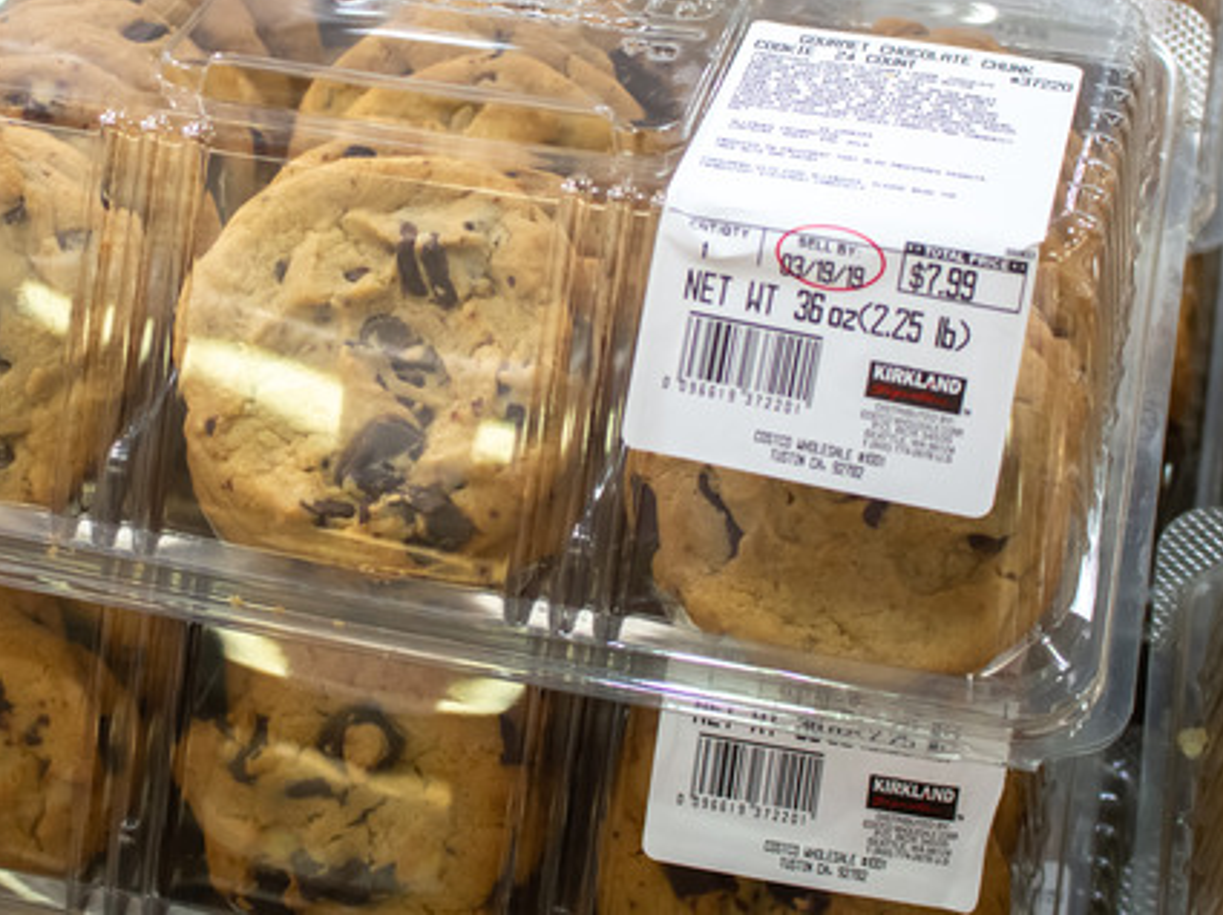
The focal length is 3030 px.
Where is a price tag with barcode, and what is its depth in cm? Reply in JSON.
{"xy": [853, 266], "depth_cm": 58.0}
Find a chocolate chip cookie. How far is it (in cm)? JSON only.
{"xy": [378, 366], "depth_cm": 61.0}
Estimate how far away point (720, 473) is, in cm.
59.4
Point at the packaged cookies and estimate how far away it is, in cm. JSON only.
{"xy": [415, 237], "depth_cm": 61.4}
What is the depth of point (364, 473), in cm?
60.5
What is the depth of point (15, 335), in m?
0.64
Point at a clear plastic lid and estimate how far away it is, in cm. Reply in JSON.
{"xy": [384, 283], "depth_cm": 61.3}
